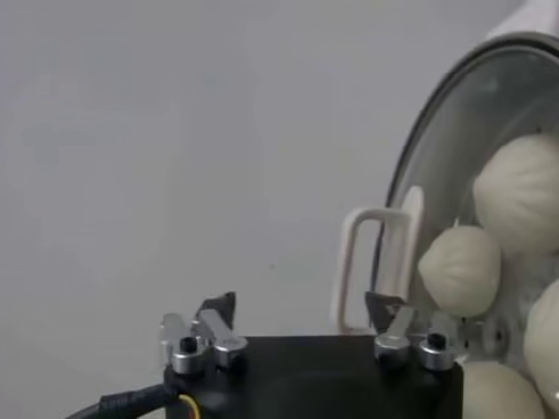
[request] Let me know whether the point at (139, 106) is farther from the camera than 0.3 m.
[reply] Yes
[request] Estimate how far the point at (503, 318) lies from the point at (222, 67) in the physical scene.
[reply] About 45.8 cm
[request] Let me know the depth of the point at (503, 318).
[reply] About 27.0 cm
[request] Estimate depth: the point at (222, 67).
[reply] About 53.5 cm
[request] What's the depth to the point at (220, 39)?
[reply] About 53.2 cm
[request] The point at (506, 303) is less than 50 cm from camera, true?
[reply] Yes
